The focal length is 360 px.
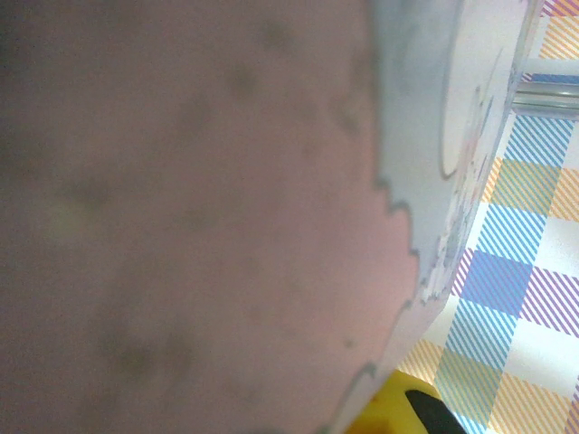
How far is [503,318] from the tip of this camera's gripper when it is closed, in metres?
0.61

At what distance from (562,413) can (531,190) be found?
0.35 meters

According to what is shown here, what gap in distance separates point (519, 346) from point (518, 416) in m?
0.10

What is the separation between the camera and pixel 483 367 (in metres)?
0.56

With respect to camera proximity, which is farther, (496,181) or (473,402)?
(496,181)

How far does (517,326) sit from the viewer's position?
0.56 metres

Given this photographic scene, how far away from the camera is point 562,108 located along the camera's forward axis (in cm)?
60.8

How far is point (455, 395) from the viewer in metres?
0.57

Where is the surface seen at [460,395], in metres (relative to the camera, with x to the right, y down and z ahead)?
(0.282, 0.285, 0.565)

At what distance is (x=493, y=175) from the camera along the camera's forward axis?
63.9cm

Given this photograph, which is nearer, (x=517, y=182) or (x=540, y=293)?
(x=540, y=293)

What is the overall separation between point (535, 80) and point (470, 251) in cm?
31.9

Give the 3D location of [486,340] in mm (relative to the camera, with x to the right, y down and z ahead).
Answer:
(328, 199, 572)

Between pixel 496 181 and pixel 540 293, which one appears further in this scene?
pixel 496 181

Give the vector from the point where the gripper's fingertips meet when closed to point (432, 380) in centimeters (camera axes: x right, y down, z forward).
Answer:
(24.6, 23.5, 49.3)

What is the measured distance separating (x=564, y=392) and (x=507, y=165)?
1.214ft

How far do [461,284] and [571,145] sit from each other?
0.30 metres

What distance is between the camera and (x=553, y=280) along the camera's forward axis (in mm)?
559

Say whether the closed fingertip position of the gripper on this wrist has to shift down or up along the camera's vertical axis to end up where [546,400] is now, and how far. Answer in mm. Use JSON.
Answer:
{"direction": "down", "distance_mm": 235}

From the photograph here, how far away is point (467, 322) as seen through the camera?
1.936 feet

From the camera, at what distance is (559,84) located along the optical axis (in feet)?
1.96

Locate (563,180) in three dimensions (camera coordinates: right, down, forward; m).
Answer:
(0.470, -0.064, 0.592)

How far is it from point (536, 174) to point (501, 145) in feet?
0.26

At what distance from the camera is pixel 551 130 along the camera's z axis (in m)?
0.62
